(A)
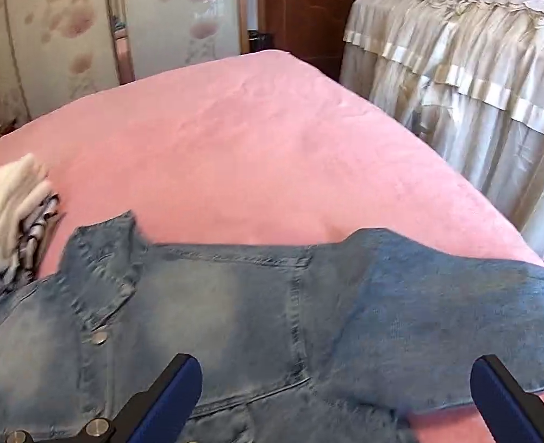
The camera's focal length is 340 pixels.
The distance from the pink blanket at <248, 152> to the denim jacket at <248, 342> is 0.384 metres.
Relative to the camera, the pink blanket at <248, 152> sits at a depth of 0.607 metres.
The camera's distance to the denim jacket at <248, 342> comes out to 0.311 metres.
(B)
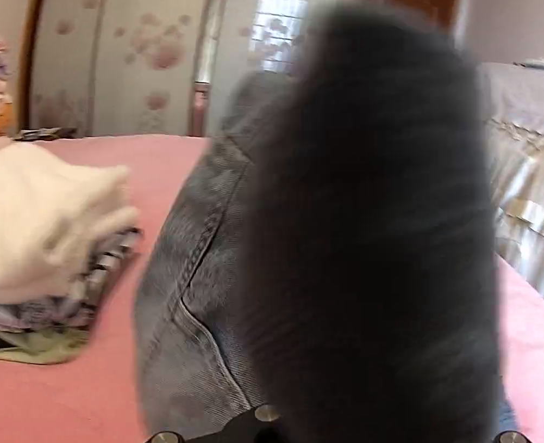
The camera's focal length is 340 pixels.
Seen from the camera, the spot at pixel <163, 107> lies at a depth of 1.922 metres.
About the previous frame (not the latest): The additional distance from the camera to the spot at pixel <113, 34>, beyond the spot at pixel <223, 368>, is 1.346 metres.
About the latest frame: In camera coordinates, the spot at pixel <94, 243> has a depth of 0.356 metres.
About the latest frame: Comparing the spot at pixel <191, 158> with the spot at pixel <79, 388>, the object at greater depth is the spot at pixel <191, 158>.
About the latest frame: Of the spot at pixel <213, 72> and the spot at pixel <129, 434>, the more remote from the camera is the spot at pixel <213, 72>.
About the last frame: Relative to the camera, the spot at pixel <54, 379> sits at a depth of 0.259 metres.
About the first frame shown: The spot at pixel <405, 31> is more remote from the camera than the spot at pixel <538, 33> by 0.532 metres.
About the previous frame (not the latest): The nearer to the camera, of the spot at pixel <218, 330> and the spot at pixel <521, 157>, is the spot at pixel <218, 330>.
